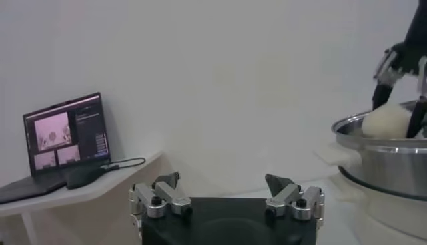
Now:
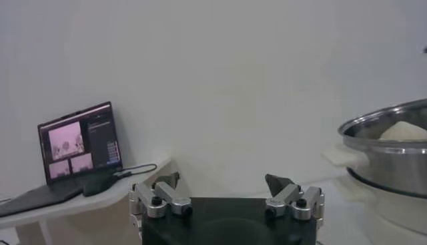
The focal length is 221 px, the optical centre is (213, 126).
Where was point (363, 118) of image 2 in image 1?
[357, 117]
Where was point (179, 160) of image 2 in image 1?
[170, 156]
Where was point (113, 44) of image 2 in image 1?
[105, 33]
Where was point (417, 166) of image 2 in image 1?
[410, 165]
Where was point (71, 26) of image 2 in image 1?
[61, 13]
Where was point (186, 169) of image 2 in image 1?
[177, 165]
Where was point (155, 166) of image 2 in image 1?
[143, 160]
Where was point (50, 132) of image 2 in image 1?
[36, 122]
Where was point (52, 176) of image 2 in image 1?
[37, 168]
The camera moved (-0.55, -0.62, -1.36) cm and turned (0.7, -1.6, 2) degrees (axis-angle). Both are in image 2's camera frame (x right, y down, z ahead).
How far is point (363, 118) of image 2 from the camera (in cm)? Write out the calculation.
Match in image 1: (357, 117)
Lens distortion: small
Corrected for the turn = (357, 117) rotated by (-0.7, 1.6, -2) degrees = (366, 114)
Shift in y = 114 - 118 = -4 px, too small to triangulate
Depth ≈ 45.4 cm
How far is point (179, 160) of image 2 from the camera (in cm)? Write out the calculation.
Match in image 1: (170, 156)
Lens distortion: small
Corrected for the turn = (170, 156) rotated by (-0.7, 1.6, -2) degrees = (177, 160)
Shift in x = 177 - 179 = -2 px, too small to triangulate
Depth ≈ 79.7 cm
